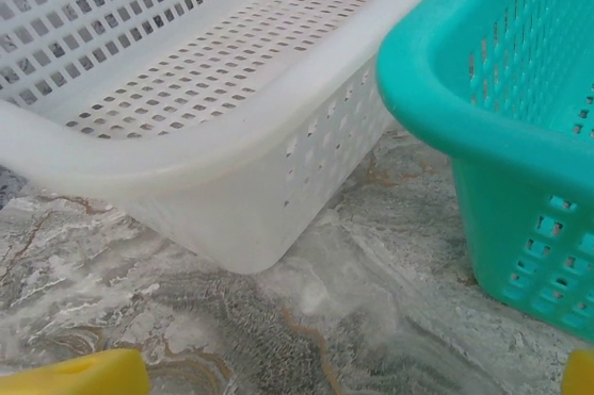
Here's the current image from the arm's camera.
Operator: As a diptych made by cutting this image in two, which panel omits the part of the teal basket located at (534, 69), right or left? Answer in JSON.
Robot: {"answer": "left"}
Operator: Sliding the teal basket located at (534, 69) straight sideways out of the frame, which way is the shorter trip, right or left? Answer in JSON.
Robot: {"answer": "right"}
